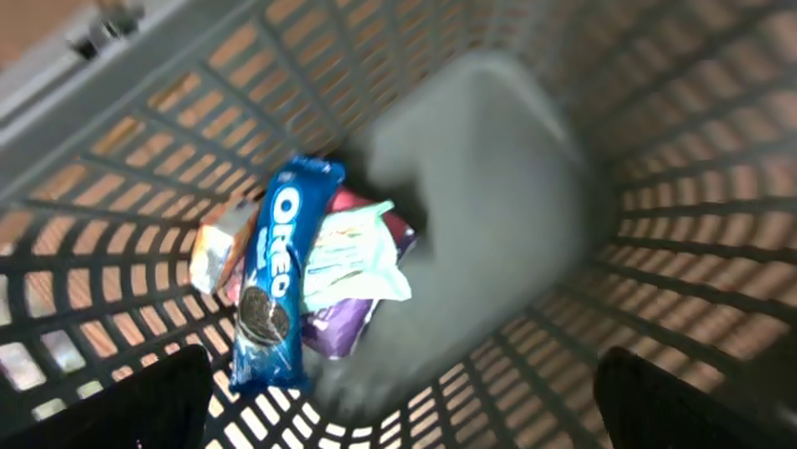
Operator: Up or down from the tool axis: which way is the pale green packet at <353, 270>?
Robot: It's down.
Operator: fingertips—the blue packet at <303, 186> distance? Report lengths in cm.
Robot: 24.1 cm away.
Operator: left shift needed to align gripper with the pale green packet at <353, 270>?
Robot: yes
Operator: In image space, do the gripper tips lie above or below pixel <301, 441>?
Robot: In the frame, the gripper tips are above pixel <301, 441>.
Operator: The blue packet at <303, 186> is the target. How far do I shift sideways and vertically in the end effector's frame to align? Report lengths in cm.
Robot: The gripper should go 7.6 cm left and 3.9 cm down.
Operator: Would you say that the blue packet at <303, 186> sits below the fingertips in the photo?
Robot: No.
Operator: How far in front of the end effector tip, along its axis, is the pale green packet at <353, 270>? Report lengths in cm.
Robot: 21.1 cm forward.
